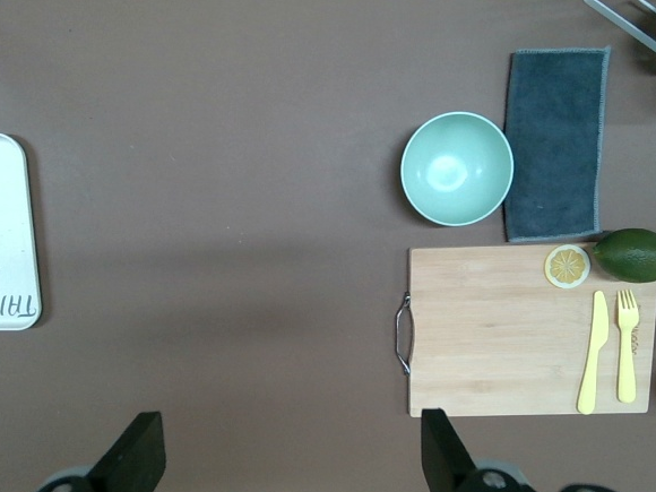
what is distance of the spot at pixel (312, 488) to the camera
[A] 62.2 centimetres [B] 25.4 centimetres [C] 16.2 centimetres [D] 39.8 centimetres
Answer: [A]
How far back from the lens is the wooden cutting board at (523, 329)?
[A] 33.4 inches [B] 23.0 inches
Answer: [B]
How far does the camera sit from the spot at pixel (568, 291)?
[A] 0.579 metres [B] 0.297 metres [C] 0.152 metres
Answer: [A]
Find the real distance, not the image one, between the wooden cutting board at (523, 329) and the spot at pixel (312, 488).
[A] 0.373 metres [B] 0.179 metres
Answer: [A]
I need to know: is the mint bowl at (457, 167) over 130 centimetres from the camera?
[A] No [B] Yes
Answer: [A]
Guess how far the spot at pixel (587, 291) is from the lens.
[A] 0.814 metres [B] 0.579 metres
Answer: [B]
